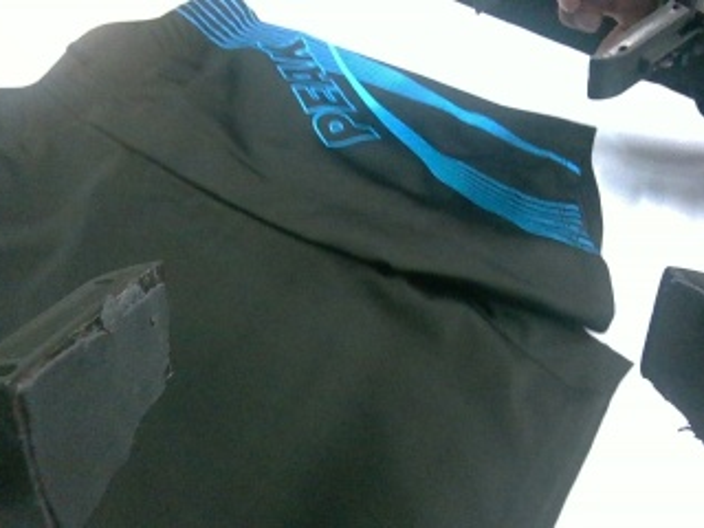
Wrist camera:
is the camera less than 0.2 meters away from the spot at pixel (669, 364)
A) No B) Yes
B
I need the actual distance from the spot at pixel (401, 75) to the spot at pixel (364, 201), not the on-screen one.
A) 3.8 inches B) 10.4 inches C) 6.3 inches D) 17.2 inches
C
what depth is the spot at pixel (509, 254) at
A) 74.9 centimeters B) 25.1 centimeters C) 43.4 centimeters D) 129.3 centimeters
B
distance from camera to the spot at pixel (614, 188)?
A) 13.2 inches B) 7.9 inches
A
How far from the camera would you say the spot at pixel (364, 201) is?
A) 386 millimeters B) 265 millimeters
B
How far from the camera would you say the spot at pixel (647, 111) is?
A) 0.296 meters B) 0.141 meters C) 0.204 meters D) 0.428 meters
D
